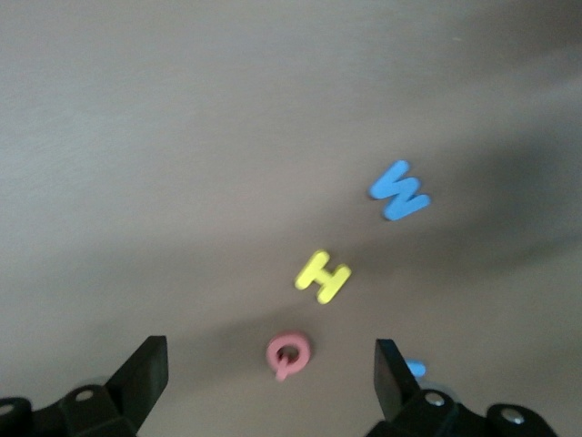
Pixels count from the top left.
point 337,156 depth estimate:
24.8 cm
point 167,279 camera depth:
26.1 cm
viewer distance to point 501,223:
26.4 cm
